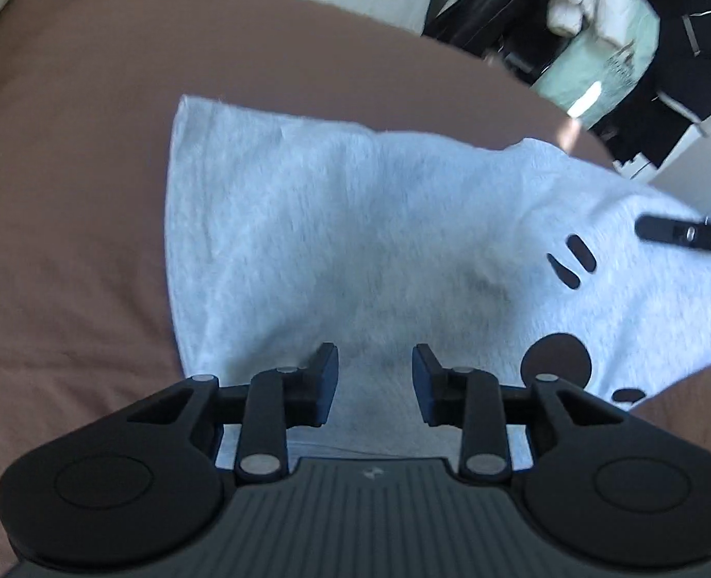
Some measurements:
**Say the depth of pixel column 143, row 501. Give it in cm. Leave out the unit.**
4.9

**Please identify which of pixel column 306, row 560 and pixel column 514, row 70 is nearest the camera.**
pixel column 306, row 560

**Along the viewing direction, how far away is pixel column 383, row 498? Give it in cm. Leave out the unit.**
5.4

**How far from the camera would you say pixel column 412, row 1 is? Give it in cm. Leave out the unit.**
59.4

**Range to pixel column 430, row 478? Give it in cm. Leave out the unit.**
6.0

**From the camera, how far is pixel column 671, row 137? Give it in cm. Leave out the unit.**
103.5

